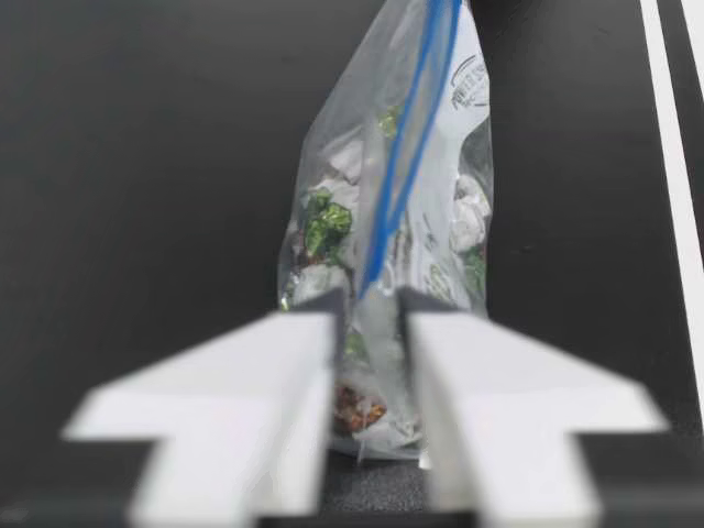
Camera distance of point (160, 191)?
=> 31.8 cm
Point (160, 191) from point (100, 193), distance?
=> 2.6 cm
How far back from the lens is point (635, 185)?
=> 35.1 cm
